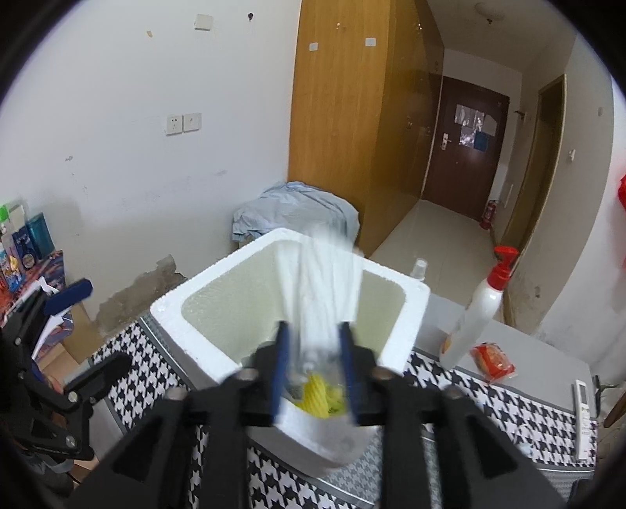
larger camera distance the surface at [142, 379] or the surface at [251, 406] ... surface at [142, 379]
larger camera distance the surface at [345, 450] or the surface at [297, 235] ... surface at [297, 235]
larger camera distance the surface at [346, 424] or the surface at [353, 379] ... surface at [346, 424]
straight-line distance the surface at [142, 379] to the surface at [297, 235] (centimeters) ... 30
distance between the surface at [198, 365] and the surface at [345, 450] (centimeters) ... 10
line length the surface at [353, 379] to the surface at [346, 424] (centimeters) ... 5
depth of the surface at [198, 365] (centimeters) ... 13
